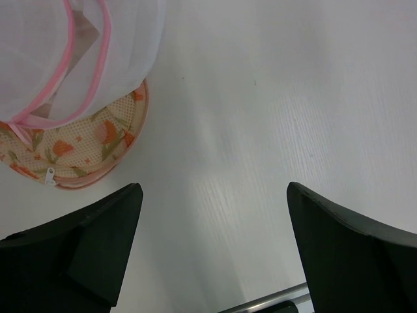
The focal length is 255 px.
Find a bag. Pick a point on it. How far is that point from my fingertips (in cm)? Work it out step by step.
Where the fingertips would meet: at (213, 189), depth ≈ 14.9 cm
Bag: at (98, 140), depth ≈ 27.7 cm
Forward = object depth − fingertip depth = 27.7 − 14.9 = 12.8 cm
Right of the fingertips ≈ -12.5 cm
Down from the fingertips ≈ -3.7 cm
Distance = √(forward² + right² + down²) = √(12.8² + (-12.5)² + (-3.7)²) = 18.3 cm
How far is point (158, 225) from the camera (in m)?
0.314
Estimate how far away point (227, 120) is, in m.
0.305
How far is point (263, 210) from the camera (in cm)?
32.5
